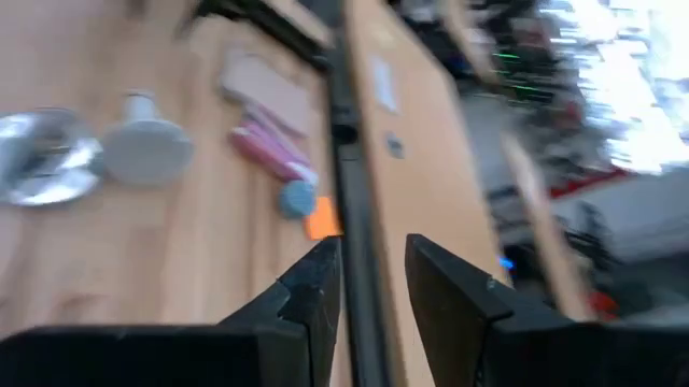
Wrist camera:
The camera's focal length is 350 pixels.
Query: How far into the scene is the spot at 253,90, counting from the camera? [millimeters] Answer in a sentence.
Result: From the viewpoint of this photo, the spot at 253,90 is 598 millimeters away.
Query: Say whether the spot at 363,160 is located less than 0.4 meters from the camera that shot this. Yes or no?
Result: No.
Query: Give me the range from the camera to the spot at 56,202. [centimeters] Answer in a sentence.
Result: The spot at 56,202 has a depth from the camera of 35 centimeters.
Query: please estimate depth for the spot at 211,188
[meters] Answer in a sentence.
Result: In this image, the depth of the spot at 211,188 is roughly 0.49 meters.
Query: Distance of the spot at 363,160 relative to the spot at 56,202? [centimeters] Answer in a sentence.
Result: The direct distance between the spot at 56,202 and the spot at 363,160 works out to 53 centimeters.
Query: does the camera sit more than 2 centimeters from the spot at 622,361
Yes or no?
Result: Yes.
